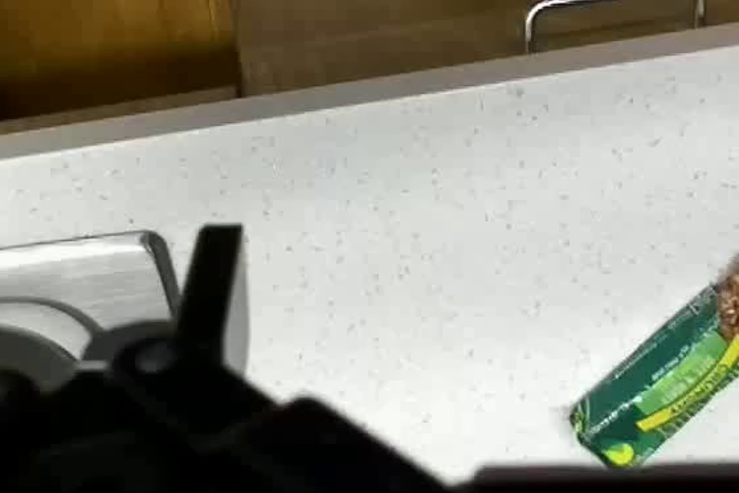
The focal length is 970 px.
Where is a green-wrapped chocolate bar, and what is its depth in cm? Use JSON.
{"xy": [706, 345], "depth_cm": 46.4}
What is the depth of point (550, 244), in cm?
46.0
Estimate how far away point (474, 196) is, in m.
0.448
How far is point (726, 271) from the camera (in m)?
0.478
